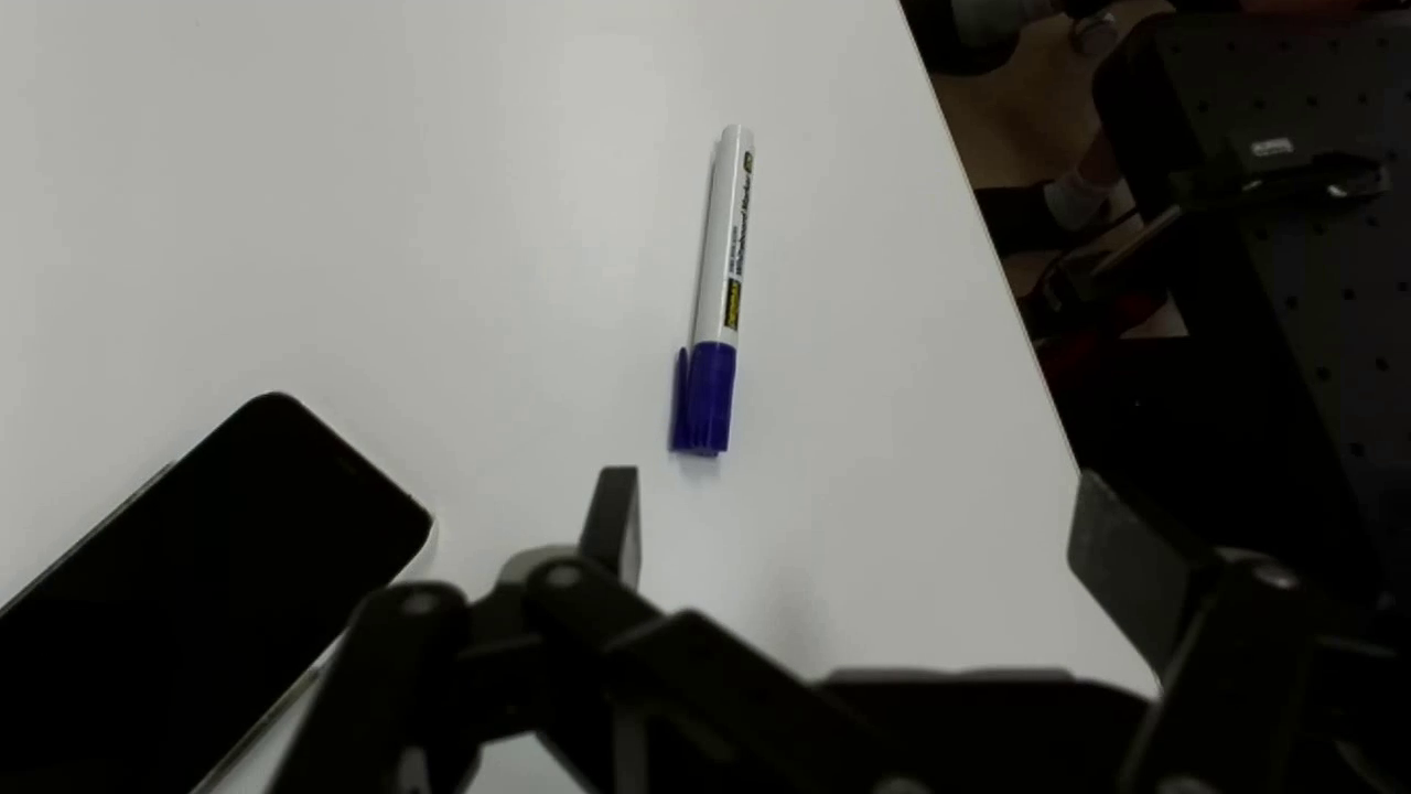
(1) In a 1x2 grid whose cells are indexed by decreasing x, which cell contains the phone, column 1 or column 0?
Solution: column 1
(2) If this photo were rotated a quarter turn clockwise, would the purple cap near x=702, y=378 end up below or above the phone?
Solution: below
